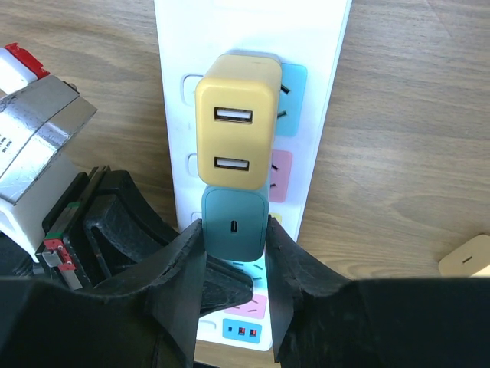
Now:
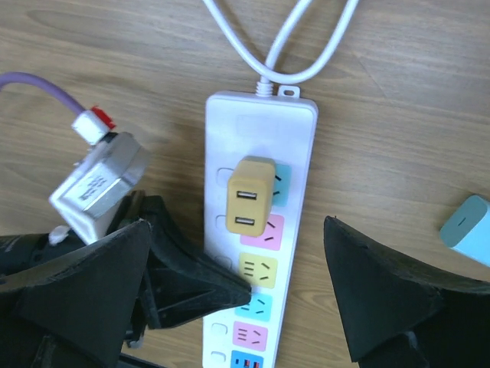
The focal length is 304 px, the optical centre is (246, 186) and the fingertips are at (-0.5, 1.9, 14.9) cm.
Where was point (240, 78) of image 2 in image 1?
out of view
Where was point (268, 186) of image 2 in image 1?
[273, 97]
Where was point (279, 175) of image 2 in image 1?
[286, 83]
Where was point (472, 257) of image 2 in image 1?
out of view
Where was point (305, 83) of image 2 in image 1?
out of view
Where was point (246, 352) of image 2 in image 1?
[241, 320]
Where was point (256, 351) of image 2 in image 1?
[252, 319]
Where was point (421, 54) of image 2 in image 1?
out of view
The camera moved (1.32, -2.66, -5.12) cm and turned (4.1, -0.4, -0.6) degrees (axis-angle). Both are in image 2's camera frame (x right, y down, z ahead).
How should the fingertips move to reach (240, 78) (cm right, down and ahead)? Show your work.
Same point in image 1: out of view, so can't triangulate
Depth by eye ≈ 22.9 cm
Right of the camera = (x - centre x) × depth / focal length = (240 - 246) × 22.9 / 304 = -0.5 cm
Down from the camera = (y - centre y) × depth / focal length = (78 - 186) × 22.9 / 304 = -8.1 cm
Offset = (right, down, depth) - fingertips = (-0.5, -8.1, 22.9) - (-0.5, 1.9, 14.9) = (0.0, -10.0, 8.0) cm
Between the fingers? no
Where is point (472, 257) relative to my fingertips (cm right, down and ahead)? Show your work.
Same point in image 1: out of view, so can't triangulate
Depth by eye ≈ 22.4 cm
Right of the camera ≈ 16.9 cm
Down from the camera ≈ 5.3 cm
Offset = (right, down, depth) - fingertips = (16.9, 5.3, 22.4) - (-0.5, 1.9, 14.9) = (17.4, 3.4, 7.5) cm
Between the fingers? no
